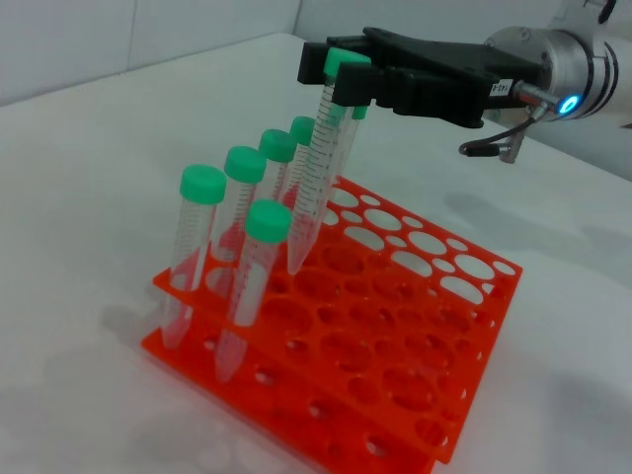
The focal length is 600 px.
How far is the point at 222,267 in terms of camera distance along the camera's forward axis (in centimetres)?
32.1

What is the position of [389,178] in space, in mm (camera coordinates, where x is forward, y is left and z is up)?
(616, -82, 63)

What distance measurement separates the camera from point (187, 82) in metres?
0.66

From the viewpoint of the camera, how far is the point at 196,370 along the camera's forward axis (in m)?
0.32

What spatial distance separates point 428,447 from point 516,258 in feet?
1.06

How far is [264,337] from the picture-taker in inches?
11.51

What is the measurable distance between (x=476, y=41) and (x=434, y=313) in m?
0.62

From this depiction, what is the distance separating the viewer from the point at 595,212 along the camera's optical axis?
27.66 inches

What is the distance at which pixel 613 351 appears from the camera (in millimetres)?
470

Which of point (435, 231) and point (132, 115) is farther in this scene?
point (132, 115)

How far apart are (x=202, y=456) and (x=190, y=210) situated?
0.12 metres

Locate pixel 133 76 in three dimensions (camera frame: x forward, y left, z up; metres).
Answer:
(0.628, 0.182, 0.169)

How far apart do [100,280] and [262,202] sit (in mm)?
143

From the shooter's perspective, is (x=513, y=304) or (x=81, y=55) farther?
(x=81, y=55)

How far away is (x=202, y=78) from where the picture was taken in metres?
0.69

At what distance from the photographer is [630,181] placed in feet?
2.85

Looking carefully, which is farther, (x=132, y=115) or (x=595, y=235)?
(x=595, y=235)

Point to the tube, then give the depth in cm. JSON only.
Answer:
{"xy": [313, 179], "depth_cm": 32.0}
